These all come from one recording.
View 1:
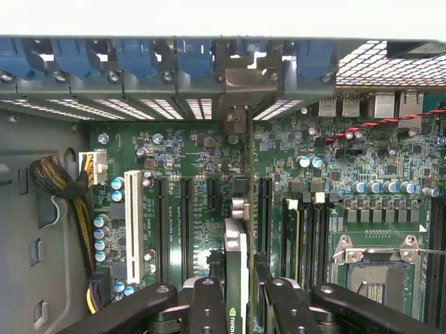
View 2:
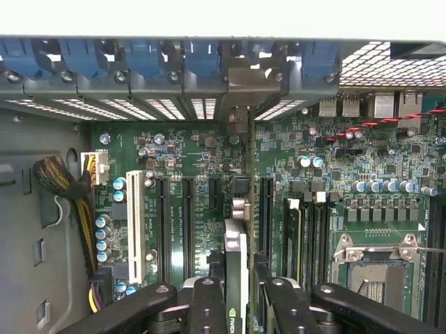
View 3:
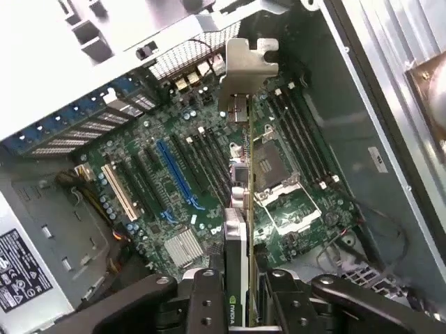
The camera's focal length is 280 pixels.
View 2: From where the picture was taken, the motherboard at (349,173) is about 8.8 inches away.
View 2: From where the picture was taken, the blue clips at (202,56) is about 3.7 inches away.
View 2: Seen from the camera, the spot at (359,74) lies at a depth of 6.0 inches.
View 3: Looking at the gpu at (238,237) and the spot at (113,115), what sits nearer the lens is the gpu at (238,237).
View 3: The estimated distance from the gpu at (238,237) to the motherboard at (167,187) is 10.5 inches.
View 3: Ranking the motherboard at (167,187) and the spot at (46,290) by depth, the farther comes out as the motherboard at (167,187).
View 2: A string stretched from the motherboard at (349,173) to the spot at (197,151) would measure 4.9 inches.
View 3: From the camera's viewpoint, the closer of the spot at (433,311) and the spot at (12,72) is the spot at (433,311).
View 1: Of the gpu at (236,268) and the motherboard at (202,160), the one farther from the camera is the motherboard.
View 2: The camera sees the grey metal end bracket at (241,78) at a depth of 4.2 inches.
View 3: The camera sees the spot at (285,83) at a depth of 15.0 inches.
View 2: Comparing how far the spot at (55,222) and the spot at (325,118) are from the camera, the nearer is the spot at (55,222).
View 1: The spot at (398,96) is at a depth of 7.4 inches.
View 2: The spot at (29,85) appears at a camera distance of 4.1 inches.
